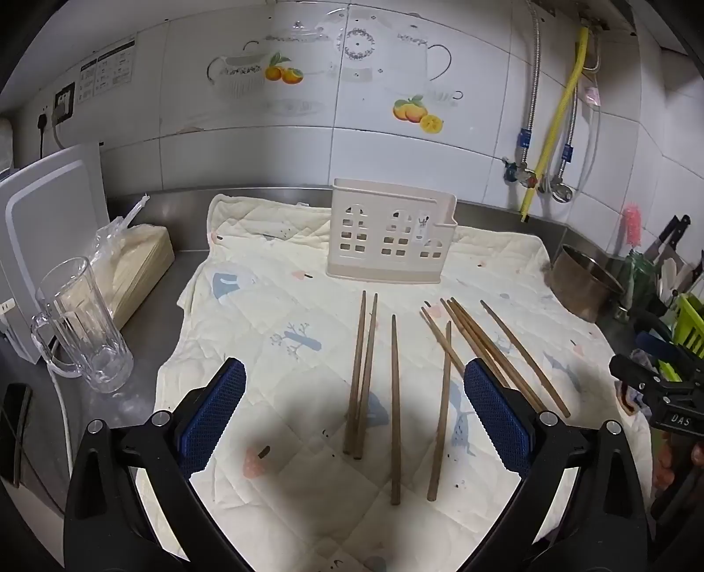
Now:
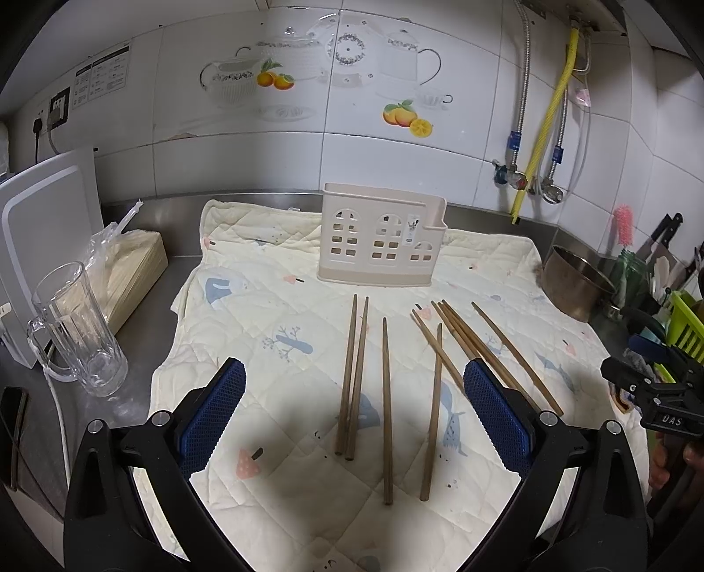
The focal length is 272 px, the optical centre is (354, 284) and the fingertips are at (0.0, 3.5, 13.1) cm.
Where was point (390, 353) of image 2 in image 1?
[399, 350]
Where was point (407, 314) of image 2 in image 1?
[416, 311]
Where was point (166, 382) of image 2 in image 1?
[171, 379]
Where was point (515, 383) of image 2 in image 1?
[523, 383]
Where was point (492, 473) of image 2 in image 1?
[501, 473]
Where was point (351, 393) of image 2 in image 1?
[360, 391]
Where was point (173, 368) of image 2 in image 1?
[179, 364]
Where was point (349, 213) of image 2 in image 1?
[358, 208]
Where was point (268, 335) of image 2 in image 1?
[276, 332]
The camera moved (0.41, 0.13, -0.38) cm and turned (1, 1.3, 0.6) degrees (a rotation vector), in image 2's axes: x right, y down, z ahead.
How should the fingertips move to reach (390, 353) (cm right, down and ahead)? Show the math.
Match in image 1: (399, 350)
Lens distortion: small
Without the rotation = (399, 350) rotated by (-1, -1.3, -0.6) degrees = (394, 354)
Shift in x = 394 - 390 = 4 px, too small to triangulate
Depth ≈ 31.3 cm
Right of the camera ≈ 4.2 cm
Down from the camera ≈ 8.1 cm
From the fingertips = (right, down, depth) - fingertips = (4.2, 8.1, 31.3) - (0.0, 3.5, 13.1) = (4.2, 4.6, 18.2) cm
Between the fingers? no
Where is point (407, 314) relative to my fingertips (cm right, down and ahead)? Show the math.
Match in image 1: (416, 311)
Lens distortion: small
Without the rotation = (416, 311) rotated by (-1, -1.3, -0.6) degrees = (410, 315)
Shift in x = 410 - 407 = 3 px, too small to triangulate
Depth ≈ 37.9 cm
Right of the camera ≈ 7.5 cm
Down from the camera ≈ 4.3 cm
From the fingertips = (right, down, depth) - fingertips = (7.5, 4.3, 37.9) - (0.0, 3.5, 13.1) = (7.5, 0.8, 24.8) cm
Between the fingers? no
